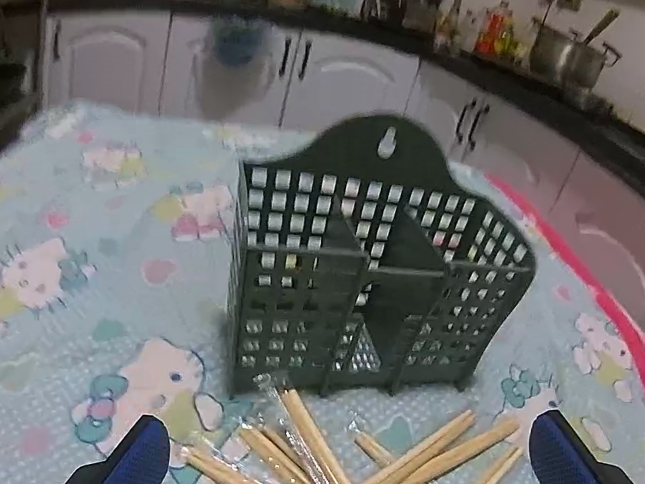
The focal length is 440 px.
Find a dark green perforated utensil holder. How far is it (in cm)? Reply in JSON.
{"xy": [372, 271], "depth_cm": 21.9}
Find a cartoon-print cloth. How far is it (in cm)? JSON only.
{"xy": [58, 310], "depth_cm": 26.1}
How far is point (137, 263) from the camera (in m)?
0.322
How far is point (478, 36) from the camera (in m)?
1.452
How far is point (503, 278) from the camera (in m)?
0.246
